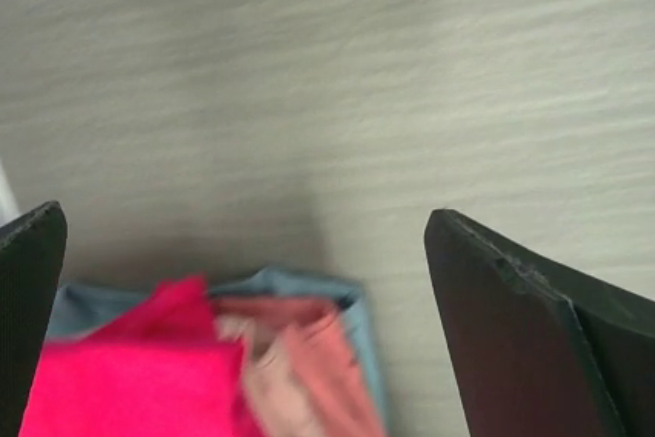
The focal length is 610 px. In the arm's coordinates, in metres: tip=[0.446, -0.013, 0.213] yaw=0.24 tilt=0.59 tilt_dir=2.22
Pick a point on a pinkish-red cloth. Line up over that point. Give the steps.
Pinkish-red cloth: pixel (137, 417)
Spot straight below the gripper: (346, 57)
Error right in the image ≈ -0.095 m
Error up in the image ≈ -0.192 m
Image right, in the arm's axes = (cos(yaw), sin(yaw)) = (cos(0.24), sin(0.24)) = (0.971, 0.238)
Image up, in the arm's axes = (-sin(yaw), cos(yaw)) = (-0.238, 0.971)
Move = error right × image right + error up × image up = -0.095 × (0.971, 0.238) + (-0.192) × (-0.238, 0.971) = (-0.047, -0.209) m
New position = tip + move = (0.446, -0.013) + (-0.047, -0.209) = (0.399, -0.222) m
Distance to move = √((-0.047)² + (-0.209)²) = 0.214 m
Lined up already (within 0.02 m)? 0.214 ≥ 0.02, so no
